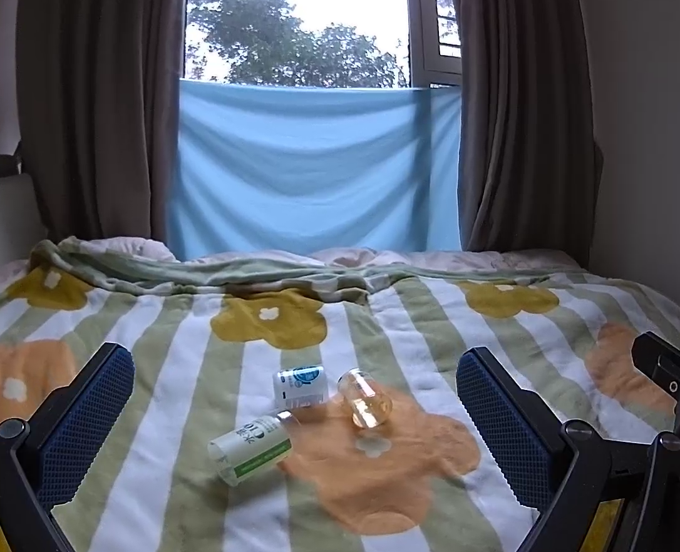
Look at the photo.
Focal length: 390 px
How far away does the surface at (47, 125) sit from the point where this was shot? 92.6 centimeters.
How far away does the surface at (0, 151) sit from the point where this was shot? 86.6 centimeters.
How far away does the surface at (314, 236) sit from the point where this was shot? 139.8 centimeters.
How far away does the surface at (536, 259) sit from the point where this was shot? 121.7 centimeters.
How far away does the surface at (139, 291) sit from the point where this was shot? 83.0 centimeters.
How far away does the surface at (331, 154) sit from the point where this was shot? 132.5 centimeters.
